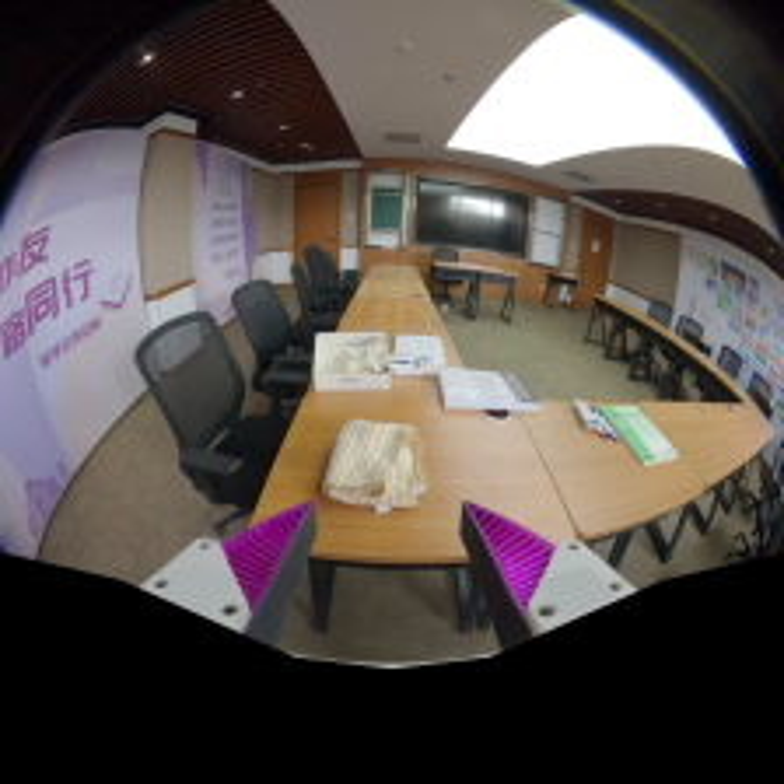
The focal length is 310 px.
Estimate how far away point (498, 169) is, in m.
4.32
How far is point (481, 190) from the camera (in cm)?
472.0
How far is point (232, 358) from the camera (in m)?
1.17
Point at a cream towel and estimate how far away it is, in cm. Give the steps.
Location: (372, 463)
Edge pixels: (329, 461), (426, 470)
Size in the image = sqrt((426 - 329)**2 + (470 - 461)**2) = 97 px
Actual size ~ 17.9 cm
Distance from the camera = focal length * actual size / size in the image = 310 * 17.9 / 97 = 57.2 cm
